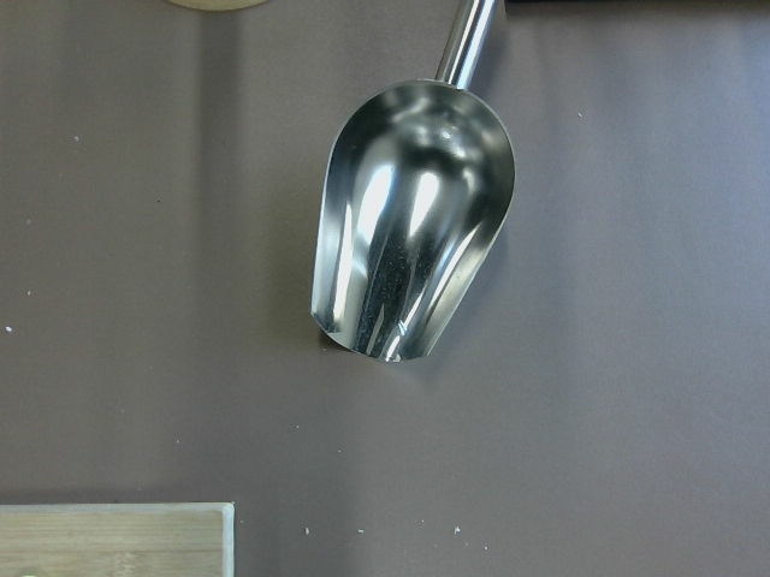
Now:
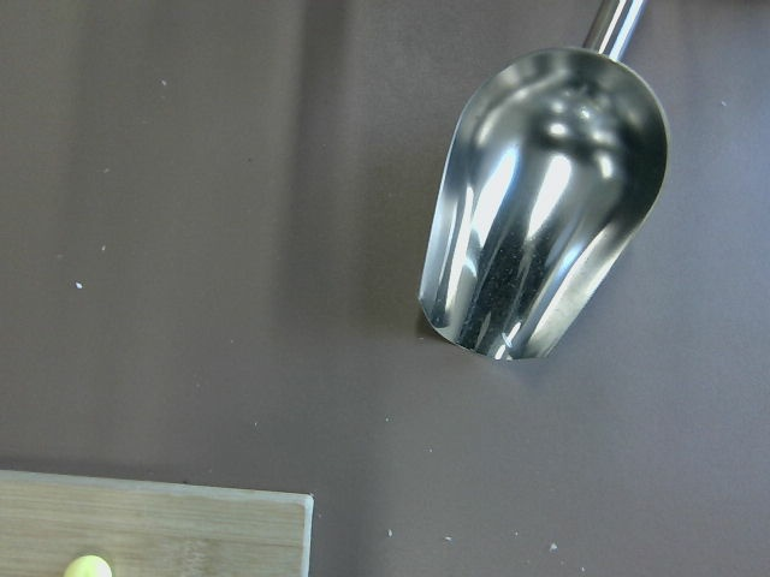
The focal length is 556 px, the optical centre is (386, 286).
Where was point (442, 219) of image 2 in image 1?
[326, 237]
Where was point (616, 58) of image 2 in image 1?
[463, 87]
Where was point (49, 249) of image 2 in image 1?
out of view
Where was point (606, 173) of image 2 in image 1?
[469, 185]
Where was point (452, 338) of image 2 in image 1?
[349, 345]
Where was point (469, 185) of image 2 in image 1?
[349, 204]
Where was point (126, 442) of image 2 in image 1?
[59, 469]
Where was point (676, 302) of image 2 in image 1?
[552, 295]
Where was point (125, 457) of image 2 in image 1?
[59, 483]
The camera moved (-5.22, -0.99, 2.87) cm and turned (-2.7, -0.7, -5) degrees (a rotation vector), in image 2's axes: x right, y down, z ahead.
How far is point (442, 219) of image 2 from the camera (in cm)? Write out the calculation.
In image 1: (326, 237)
Lens distortion: small
Without the rotation = (326, 237) rotated by (2.7, 0.7, 5) degrees = (338, 206)
Disparity in x = 338 - 442 = -104 px
Pixels from centre = 338 - 386 = -48 px
Depth = (focal length · move right - pixels from centre · move ahead) / disparity = (556 · (-5.22) - (-48) · 2.87) / (-104) = (-2902.32 - (-137.76)) / (-104) = -2764.56 / (-104) = 26.6 cm
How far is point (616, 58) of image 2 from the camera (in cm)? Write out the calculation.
In image 1: (463, 87)
Lens distortion: small
Without the rotation = (463, 87) rotated by (2.7, 0.7, 5) degrees = (490, 65)
Disparity in x = 490 - 616 = -126 px
Pixels from centre = 490 - 386 = 104 px
Depth = (focal length · move right - pixels from centre · move ahead) / disparity = (556 · (-5.22) - 104 · 2.87) / (-126) = (-2902.32 - 298.48) / (-126) = -3200.8 / (-126) = 25.4 cm
